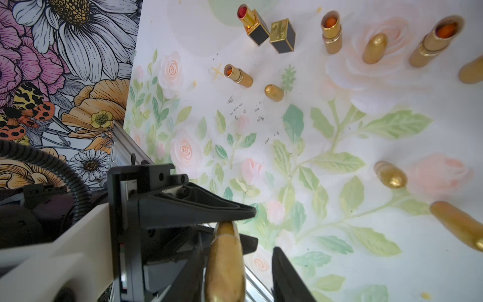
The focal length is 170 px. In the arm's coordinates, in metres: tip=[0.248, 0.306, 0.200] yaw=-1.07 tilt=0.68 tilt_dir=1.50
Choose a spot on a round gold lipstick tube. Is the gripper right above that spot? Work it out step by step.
Round gold lipstick tube: pixel (239, 77)
Where the gripper would land: (238, 254)
Error right in the image ≈ -0.100 m
Error up in the image ≈ 0.145 m
Image right, in the arm's axes = (cos(yaw), sin(yaw)) = (cos(-1.07), sin(-1.07)) = (0.480, -0.877)
Image up, in the arm's axes = (-sin(yaw), cos(yaw)) = (0.877, 0.480)
Move = error right * image right + error up * image up = -0.100 * (0.480, -0.877) + 0.145 * (0.877, 0.480) = (0.079, 0.157) m
New position = tip + move = (0.248, 0.306) + (0.079, 0.157) = (0.327, 0.463) m
Distance to move = sqrt(0.079^2 + 0.157^2) = 0.176 m
Lined up (within 0.02 m)? 0.176 >= 0.02, so no
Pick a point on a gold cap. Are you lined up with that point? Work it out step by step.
Gold cap: pixel (374, 50)
Where the gripper would land: (238, 254)
Error right in the image ≈ 0.062 m
Error up in the image ≈ 0.146 m
Image right, in the arm's axes = (cos(yaw), sin(yaw)) = (cos(-1.07), sin(-1.07)) = (0.480, -0.877)
Image up, in the arm's axes = (-sin(yaw), cos(yaw)) = (0.877, 0.480)
Move = error right * image right + error up * image up = 0.062 * (0.480, -0.877) + 0.146 * (0.877, 0.480) = (0.158, 0.016) m
New position = tip + move = (0.248, 0.306) + (0.158, 0.016) = (0.406, 0.322) m
Distance to move = sqrt(0.158^2 + 0.016^2) = 0.159 m
Lined up (within 0.02 m)? 0.159 >= 0.02, so no
